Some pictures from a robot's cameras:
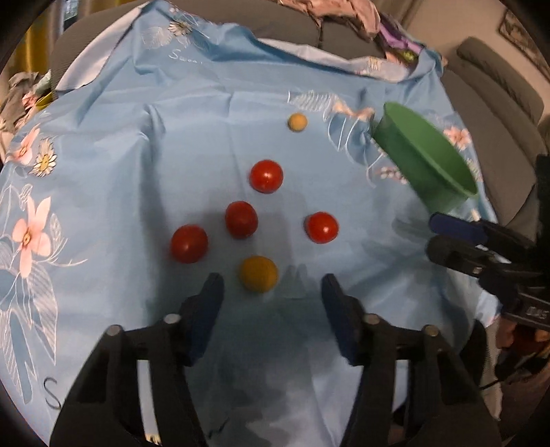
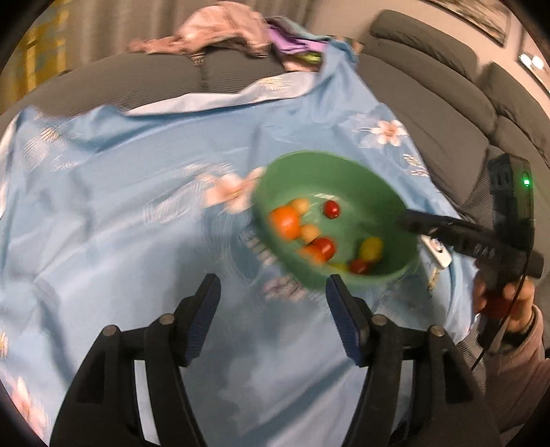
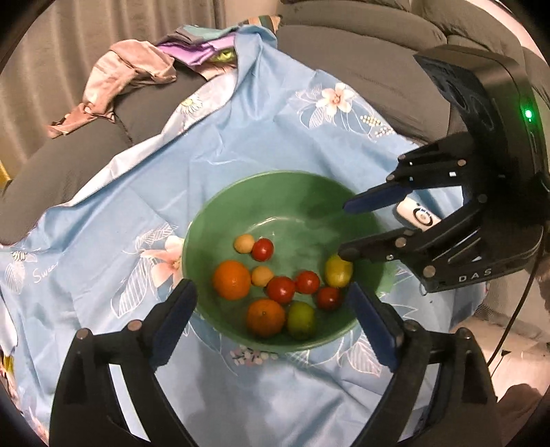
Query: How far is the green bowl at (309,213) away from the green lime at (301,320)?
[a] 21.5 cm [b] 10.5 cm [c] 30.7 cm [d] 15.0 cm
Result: [d] 15.0 cm
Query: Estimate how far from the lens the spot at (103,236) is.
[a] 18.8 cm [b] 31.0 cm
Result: [b] 31.0 cm
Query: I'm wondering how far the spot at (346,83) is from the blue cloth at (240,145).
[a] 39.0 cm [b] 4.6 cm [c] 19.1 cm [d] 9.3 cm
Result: [a] 39.0 cm
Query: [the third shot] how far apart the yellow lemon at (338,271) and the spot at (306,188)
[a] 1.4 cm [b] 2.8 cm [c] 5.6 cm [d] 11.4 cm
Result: [d] 11.4 cm
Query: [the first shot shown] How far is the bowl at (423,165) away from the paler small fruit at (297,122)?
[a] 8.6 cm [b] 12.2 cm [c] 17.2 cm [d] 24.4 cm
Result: [c] 17.2 cm
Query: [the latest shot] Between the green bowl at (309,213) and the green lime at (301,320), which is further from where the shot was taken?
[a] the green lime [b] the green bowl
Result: [b] the green bowl
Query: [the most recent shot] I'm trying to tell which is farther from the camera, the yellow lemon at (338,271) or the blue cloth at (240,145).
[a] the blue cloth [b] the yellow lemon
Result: [a] the blue cloth
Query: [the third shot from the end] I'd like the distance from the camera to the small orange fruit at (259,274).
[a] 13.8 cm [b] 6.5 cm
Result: [a] 13.8 cm
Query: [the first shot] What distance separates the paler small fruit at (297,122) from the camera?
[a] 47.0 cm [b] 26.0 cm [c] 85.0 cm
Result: [b] 26.0 cm
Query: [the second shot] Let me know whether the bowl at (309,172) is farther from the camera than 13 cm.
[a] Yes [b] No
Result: [a] Yes
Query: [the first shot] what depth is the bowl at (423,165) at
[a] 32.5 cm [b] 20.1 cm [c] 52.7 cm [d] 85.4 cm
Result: [b] 20.1 cm
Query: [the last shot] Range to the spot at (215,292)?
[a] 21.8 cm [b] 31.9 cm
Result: [a] 21.8 cm
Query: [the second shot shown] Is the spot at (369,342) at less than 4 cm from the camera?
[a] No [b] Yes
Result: [a] No
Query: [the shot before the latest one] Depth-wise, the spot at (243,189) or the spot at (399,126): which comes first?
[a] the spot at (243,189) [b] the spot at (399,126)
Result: [a] the spot at (243,189)
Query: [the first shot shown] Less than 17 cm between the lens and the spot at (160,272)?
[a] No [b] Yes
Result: [b] Yes
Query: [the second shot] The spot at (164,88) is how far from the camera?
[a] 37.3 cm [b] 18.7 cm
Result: [a] 37.3 cm
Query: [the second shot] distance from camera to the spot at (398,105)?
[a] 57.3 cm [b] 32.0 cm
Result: [a] 57.3 cm
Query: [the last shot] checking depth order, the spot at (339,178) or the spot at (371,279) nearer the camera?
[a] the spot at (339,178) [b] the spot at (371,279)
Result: [b] the spot at (371,279)
